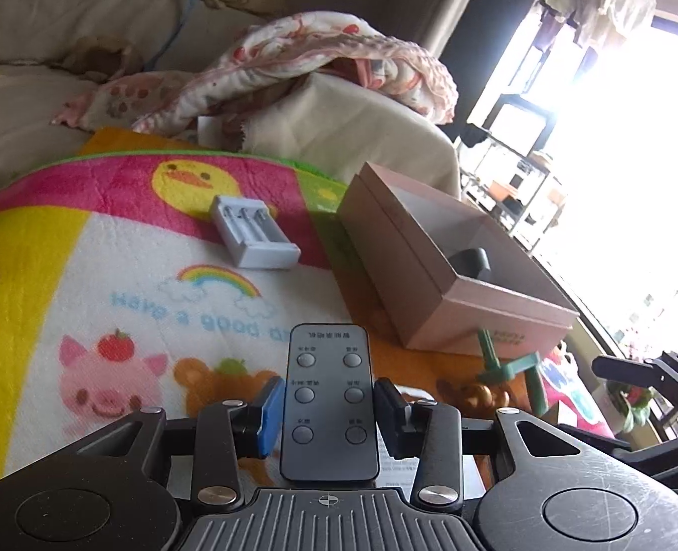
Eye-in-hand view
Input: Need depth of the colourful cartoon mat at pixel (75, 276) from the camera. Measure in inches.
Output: Maybe 6.7 in.
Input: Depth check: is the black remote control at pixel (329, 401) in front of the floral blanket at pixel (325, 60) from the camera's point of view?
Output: Yes
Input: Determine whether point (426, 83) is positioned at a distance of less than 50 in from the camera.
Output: Yes
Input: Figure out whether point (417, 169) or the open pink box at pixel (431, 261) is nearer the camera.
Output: Looks like the open pink box at pixel (431, 261).
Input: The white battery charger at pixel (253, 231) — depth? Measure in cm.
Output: Somewhere near 27.5 cm.
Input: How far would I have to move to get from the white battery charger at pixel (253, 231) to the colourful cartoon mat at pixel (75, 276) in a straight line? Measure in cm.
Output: Around 13.7 cm.
